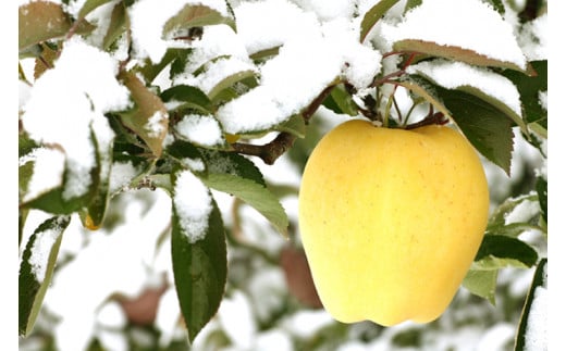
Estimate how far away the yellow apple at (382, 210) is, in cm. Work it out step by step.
Edges: (392, 128), (392, 325)
Physical span ≈ 7.7 cm
Span in the image = 325 − 128 = 197 px
Focal length ≈ 2670 px
Distance from the camera = focal length × physical span ÷ span in the image = 2670 × 7.7 ÷ 197 = 104.4 cm
